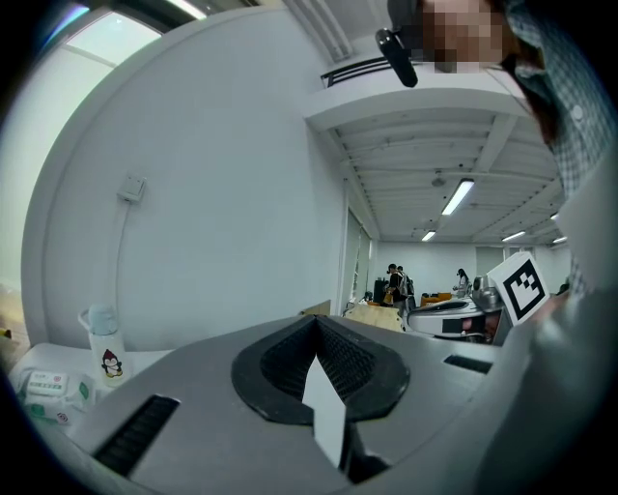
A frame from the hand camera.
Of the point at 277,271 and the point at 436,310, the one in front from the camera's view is the point at 436,310.
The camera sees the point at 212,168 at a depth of 53.1 cm.
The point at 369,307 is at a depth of 213.0 cm.
